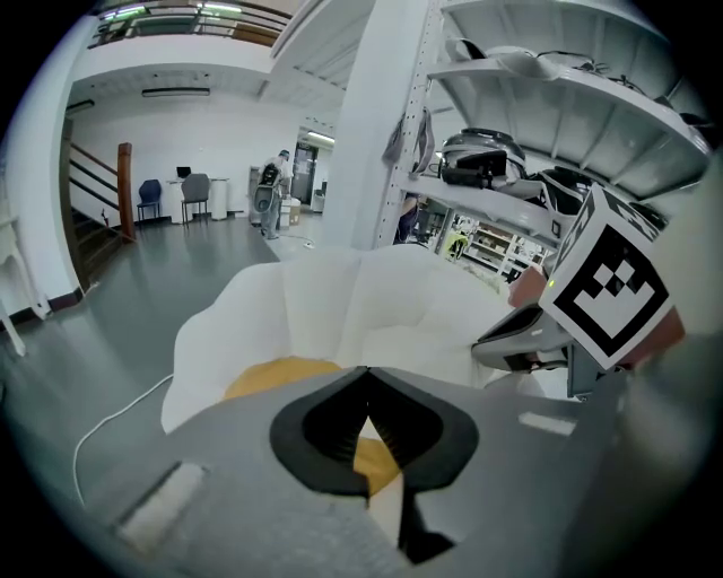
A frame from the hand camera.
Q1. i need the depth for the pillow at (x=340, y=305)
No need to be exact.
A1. It's about 0.46 meters away.

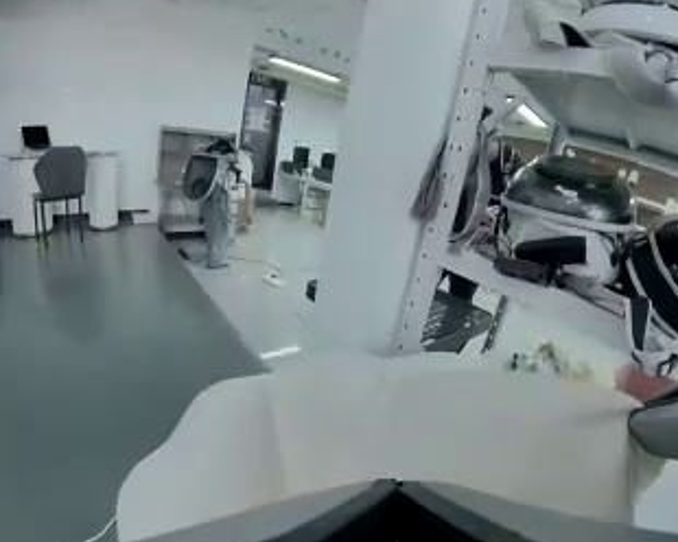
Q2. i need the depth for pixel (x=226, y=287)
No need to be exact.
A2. It's about 2.50 meters away.

